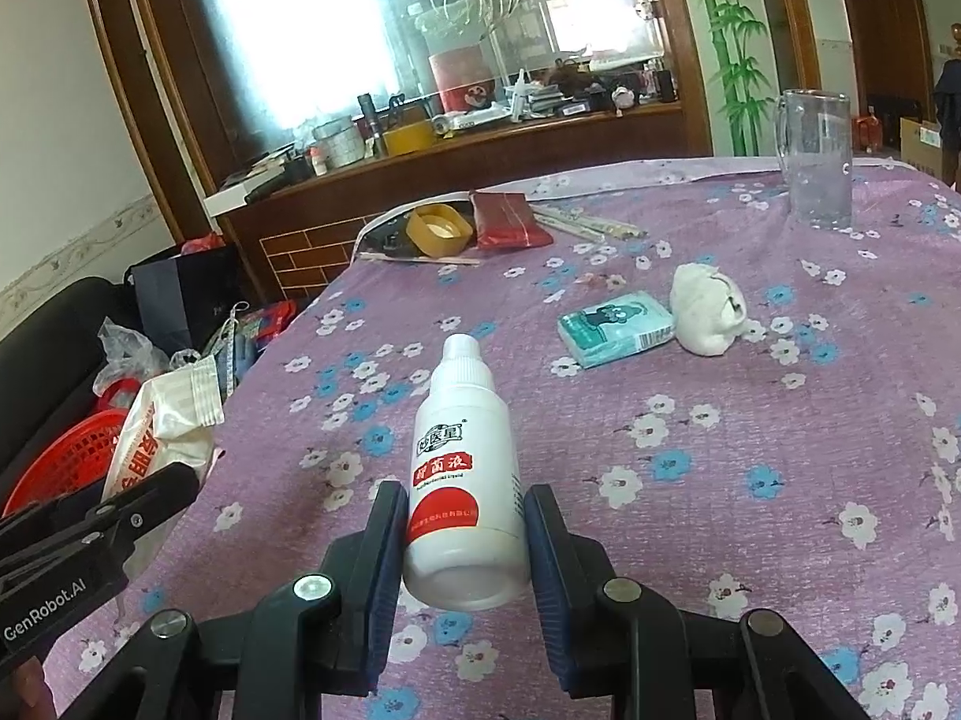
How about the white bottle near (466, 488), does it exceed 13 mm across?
yes

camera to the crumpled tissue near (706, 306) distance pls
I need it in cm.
29.1 cm

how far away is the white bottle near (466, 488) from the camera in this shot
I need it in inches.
4.3 in

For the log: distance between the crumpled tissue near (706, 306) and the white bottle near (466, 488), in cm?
25.3 cm

